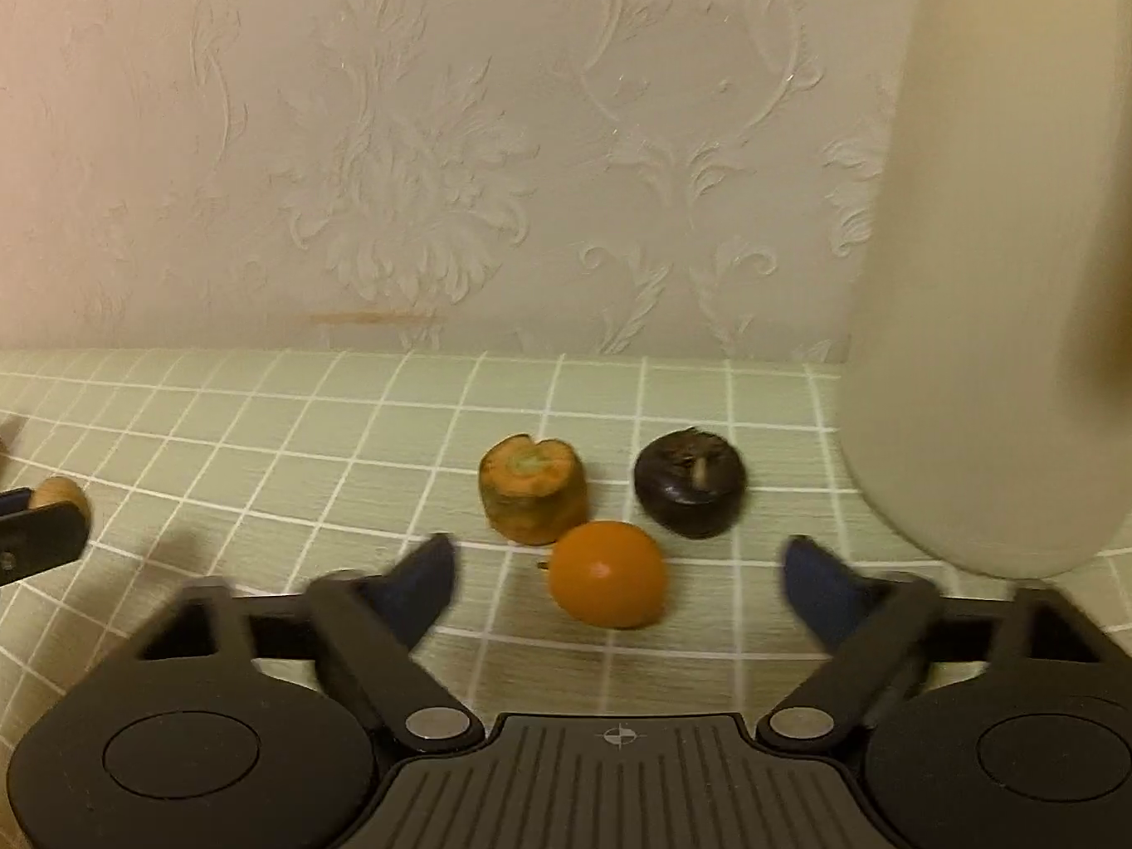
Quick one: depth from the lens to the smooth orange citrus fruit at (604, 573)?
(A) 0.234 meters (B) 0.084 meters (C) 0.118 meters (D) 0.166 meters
(D)
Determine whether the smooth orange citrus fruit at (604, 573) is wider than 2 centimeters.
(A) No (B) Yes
(B)
